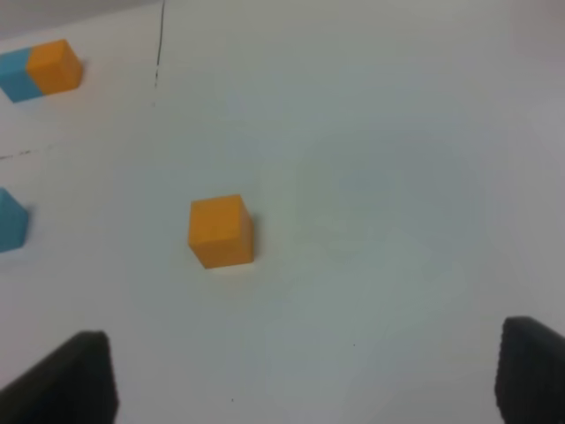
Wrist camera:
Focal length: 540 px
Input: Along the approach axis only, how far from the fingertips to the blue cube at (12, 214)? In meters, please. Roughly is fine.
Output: Roughly 0.28m.
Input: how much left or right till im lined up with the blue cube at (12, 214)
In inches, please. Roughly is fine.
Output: 8in left.
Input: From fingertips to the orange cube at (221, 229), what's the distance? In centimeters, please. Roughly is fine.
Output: Roughly 23cm.
